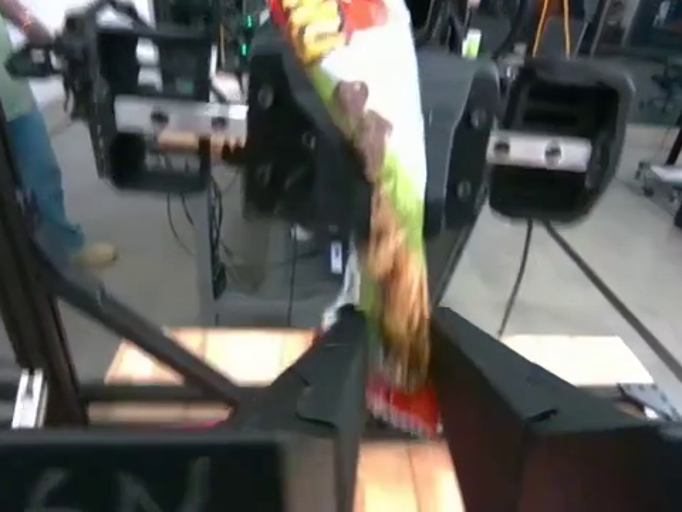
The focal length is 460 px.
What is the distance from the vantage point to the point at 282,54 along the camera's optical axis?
0.14 metres

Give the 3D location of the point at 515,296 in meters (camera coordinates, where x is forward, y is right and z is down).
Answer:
(2.281, 0.872, 0.202)

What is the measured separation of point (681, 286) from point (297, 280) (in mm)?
2156

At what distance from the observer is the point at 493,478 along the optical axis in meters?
0.07

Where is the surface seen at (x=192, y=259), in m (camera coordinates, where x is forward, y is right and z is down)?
(2.328, -0.730, 0.017)

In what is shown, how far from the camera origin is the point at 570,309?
222.0 cm

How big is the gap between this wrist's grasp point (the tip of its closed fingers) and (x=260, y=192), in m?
0.07

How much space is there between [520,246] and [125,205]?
234.6 cm

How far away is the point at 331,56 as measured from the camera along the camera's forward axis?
0.10 meters

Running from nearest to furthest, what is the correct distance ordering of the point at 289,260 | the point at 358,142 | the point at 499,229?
1. the point at 358,142
2. the point at 289,260
3. the point at 499,229

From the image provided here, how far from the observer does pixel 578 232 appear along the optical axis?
9.687 feet

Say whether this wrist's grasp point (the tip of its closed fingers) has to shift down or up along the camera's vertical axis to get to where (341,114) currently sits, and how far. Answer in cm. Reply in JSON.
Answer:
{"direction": "up", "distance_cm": 4.8}

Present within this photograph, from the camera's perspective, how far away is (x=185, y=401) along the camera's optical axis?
543mm

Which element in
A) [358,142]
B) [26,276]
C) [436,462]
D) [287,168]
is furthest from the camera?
[436,462]

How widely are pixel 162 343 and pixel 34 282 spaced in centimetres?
11.9

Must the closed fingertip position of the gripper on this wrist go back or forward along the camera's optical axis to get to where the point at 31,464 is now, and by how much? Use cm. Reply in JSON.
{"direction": "back", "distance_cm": 7.4}

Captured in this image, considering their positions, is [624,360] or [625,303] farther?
[625,303]

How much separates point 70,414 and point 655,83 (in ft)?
18.82

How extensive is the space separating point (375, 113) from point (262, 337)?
2.011ft

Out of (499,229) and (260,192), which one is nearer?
(260,192)

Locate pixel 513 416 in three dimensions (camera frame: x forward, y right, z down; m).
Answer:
(0.062, 0.024, 0.022)

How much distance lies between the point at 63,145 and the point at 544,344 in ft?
12.47

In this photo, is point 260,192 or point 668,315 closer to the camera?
point 260,192

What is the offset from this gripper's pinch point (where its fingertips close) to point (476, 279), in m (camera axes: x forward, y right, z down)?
(2.316, 0.703, 0.106)

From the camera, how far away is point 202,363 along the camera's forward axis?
0.48 m

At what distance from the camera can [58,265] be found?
1.315 ft

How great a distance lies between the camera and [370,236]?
0.10 m
